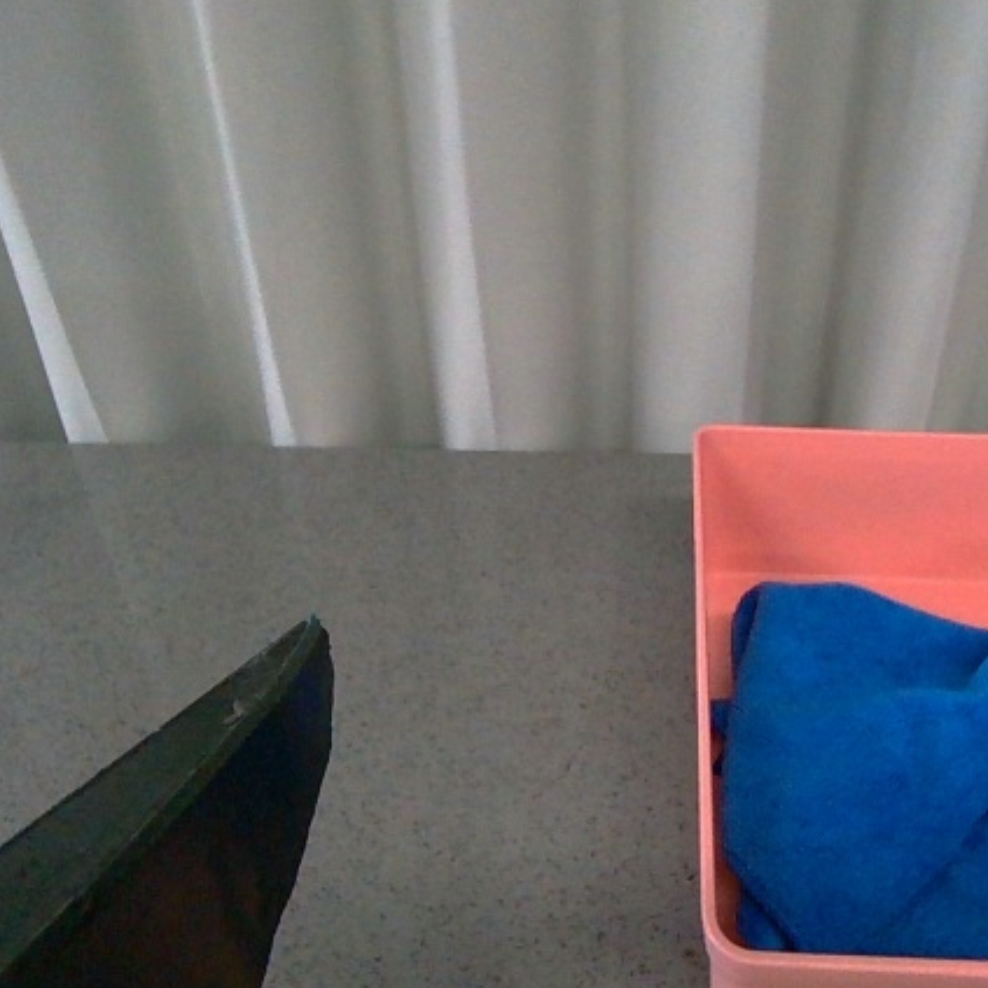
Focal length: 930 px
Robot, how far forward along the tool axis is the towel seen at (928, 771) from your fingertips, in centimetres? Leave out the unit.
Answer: 18.5
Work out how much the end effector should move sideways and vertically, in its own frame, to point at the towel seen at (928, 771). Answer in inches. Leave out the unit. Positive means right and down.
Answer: [+4.5, +9.3]
